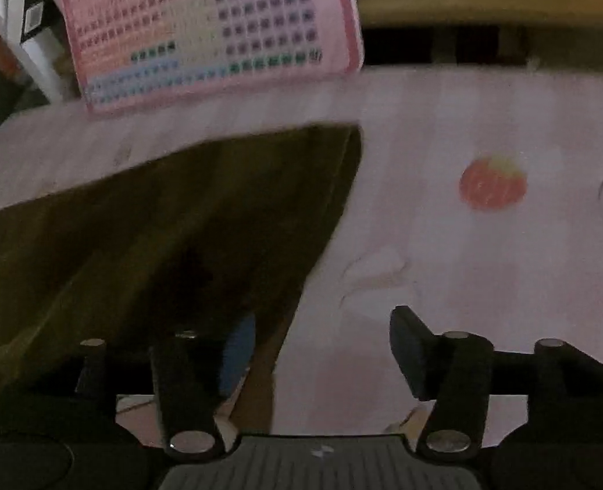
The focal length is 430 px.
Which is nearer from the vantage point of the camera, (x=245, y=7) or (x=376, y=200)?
(x=376, y=200)

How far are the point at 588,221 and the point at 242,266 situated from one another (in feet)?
0.599

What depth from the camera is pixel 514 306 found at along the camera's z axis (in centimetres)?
17.5

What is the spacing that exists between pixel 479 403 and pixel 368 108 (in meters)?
0.246

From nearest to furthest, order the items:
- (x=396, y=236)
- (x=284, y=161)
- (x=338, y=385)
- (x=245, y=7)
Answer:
(x=338, y=385), (x=396, y=236), (x=284, y=161), (x=245, y=7)

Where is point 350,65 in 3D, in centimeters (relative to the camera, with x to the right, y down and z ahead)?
(3.6, -13.2, 30.1)

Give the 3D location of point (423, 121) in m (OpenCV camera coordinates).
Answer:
(0.076, -0.077, 0.258)

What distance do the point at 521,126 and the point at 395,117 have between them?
8.2 cm

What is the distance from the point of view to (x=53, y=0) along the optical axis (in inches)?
15.26

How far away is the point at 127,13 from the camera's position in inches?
13.52

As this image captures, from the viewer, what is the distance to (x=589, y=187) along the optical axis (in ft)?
0.625

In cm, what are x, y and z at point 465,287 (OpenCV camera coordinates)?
(7.5, 2.0, 18.9)

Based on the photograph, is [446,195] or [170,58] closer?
[446,195]

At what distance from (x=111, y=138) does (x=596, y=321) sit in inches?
16.35

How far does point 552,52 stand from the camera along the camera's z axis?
0.268 meters

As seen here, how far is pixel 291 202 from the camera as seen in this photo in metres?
0.247

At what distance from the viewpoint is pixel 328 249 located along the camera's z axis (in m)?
0.227

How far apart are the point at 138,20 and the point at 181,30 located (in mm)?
52

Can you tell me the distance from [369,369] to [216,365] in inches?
4.19

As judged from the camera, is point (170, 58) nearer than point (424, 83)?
No

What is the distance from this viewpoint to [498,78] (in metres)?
0.258

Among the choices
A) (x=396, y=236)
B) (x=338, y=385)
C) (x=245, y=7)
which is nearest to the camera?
(x=338, y=385)

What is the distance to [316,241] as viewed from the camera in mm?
232
